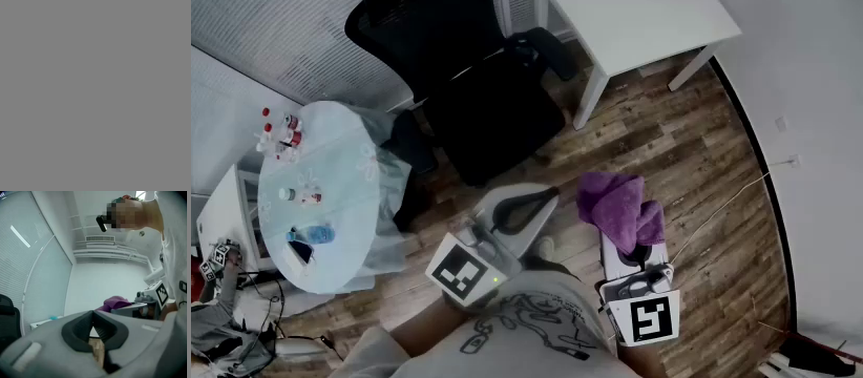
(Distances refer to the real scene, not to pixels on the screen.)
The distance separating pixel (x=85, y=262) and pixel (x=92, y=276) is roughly 2.2 feet.
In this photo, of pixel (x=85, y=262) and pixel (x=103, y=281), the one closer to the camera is pixel (x=103, y=281).
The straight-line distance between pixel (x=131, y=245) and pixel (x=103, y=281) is 5.3 feet.
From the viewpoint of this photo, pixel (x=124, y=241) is 4.7 feet away.
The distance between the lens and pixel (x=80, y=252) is 5.1 feet.
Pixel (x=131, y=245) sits 4.7 feet from the camera.
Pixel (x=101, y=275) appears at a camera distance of 5.6 feet.
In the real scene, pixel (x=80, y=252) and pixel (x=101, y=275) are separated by 3.3 feet, point to point.
